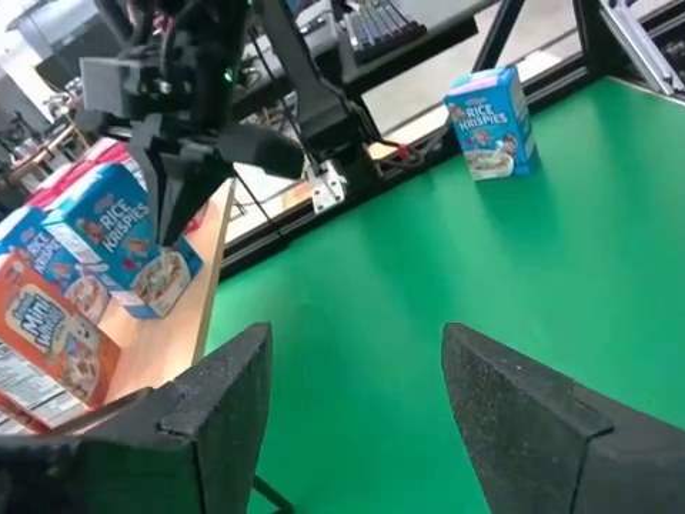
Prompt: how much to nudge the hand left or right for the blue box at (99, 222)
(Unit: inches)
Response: left 7.4

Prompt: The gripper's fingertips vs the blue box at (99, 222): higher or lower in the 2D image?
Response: lower

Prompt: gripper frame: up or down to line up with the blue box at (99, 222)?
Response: down

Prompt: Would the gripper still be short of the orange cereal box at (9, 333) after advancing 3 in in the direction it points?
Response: yes

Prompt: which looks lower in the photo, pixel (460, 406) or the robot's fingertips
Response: pixel (460, 406)

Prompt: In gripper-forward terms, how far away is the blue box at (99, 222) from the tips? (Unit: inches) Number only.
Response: 10.4

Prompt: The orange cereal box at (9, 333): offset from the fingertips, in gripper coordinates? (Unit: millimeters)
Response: left 219; down 96; forward 177

